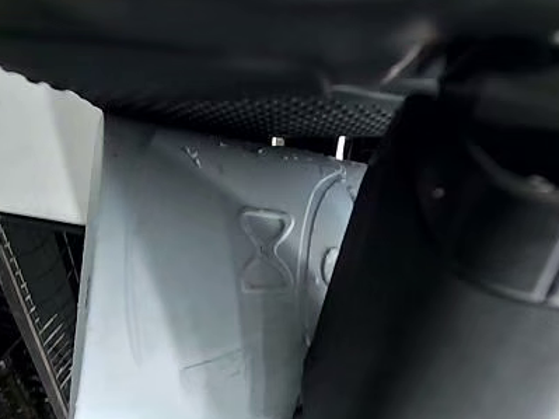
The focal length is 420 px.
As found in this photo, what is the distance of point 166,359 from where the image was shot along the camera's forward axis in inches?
3.04

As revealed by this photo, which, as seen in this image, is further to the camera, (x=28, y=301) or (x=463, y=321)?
(x=28, y=301)

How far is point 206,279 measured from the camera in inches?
3.03

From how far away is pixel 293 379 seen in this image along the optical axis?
0.078 meters

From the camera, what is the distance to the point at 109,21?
0.151 ft

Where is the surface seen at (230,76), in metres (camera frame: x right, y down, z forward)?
(-0.006, -0.016, 0.052)

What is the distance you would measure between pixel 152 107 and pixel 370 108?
3.5 centimetres

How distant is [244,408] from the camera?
0.261ft

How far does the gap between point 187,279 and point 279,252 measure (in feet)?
0.059

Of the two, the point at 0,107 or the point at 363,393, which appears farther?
the point at 0,107

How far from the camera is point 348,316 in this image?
0.056 m

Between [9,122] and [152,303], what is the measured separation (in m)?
0.171

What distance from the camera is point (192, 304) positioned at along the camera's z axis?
0.252ft

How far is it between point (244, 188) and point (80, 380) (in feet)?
0.153

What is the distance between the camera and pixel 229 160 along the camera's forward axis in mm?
77

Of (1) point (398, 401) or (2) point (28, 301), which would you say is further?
(2) point (28, 301)

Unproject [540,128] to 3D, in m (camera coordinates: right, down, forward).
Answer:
(0.028, -0.009, 0.047)
